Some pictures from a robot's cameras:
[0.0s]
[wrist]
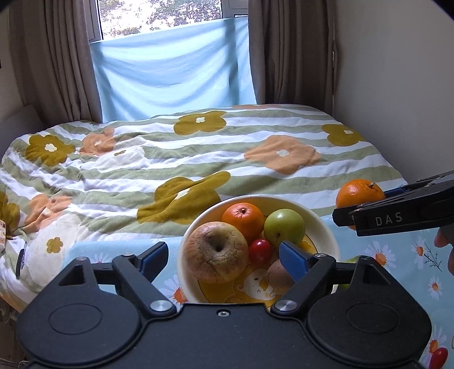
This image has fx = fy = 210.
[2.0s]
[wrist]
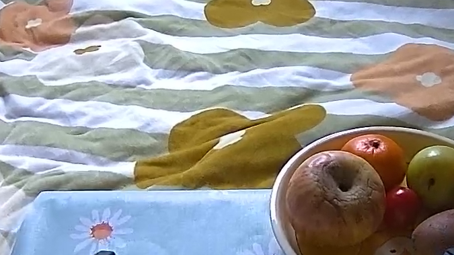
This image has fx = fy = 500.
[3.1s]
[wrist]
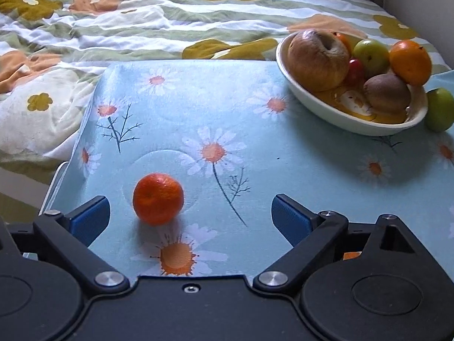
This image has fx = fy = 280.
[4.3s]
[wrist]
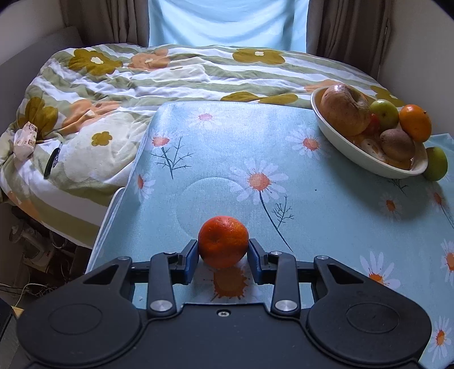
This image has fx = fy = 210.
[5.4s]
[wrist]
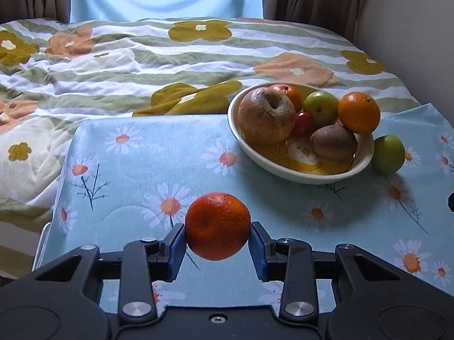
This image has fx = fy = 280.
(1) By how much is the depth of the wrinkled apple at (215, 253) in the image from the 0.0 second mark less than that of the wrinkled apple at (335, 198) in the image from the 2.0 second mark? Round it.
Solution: 12 centimetres.
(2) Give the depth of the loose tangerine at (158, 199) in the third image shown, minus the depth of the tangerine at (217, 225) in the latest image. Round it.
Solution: 6 centimetres.
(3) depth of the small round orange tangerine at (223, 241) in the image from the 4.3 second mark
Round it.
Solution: 13 centimetres.
